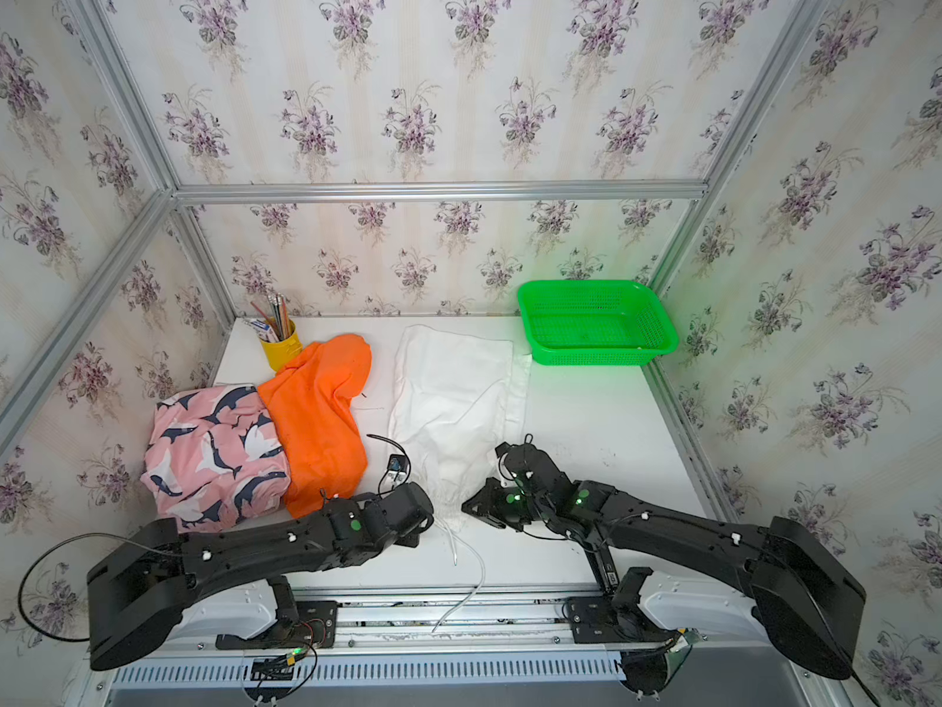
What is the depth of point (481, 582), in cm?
79.1
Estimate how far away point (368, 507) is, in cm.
63.0
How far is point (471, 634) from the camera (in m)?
0.74
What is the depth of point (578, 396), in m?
1.07
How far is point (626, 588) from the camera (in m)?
0.67
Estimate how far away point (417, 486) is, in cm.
66.2
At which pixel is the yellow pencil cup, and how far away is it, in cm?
(279, 353), 105.4 cm
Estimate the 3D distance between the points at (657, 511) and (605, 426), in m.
0.48
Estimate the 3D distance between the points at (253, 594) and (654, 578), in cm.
58.8
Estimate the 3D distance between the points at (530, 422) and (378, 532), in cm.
52.0
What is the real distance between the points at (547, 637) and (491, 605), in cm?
10.4
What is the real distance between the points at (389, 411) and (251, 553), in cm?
55.1
